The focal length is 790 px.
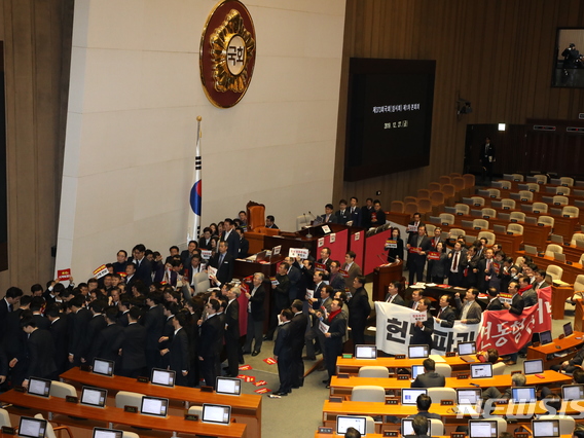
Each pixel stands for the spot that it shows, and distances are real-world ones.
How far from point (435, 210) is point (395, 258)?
5.39 meters

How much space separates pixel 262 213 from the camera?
18196 millimetres

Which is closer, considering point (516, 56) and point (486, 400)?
point (486, 400)

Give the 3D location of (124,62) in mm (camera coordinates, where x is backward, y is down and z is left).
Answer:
(-14664, -2906, 3097)

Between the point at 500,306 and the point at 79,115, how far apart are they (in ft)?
26.1

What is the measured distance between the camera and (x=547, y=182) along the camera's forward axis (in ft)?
86.0

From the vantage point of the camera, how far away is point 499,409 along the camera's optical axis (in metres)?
9.99

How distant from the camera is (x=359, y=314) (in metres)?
13.5

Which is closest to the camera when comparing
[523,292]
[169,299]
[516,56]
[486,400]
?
[486,400]

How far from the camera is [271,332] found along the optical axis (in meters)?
14.6

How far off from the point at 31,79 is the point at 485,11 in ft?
60.9

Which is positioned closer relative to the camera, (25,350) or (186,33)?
(25,350)

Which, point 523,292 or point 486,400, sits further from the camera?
point 523,292

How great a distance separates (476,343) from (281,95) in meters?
8.73

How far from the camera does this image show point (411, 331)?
42.4 feet

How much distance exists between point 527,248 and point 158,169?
929cm

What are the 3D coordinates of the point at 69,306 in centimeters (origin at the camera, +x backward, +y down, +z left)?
(-1152, 128, 324)

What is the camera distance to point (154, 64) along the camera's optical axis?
15.5 m

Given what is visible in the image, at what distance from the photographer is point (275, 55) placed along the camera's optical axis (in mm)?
18934

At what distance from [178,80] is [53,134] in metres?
3.10

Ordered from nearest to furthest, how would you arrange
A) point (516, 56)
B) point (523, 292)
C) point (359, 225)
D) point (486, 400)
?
1. point (486, 400)
2. point (523, 292)
3. point (359, 225)
4. point (516, 56)

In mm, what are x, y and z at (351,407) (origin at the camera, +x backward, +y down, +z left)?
(-9979, 2371, -743)

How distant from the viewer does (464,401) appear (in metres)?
9.96
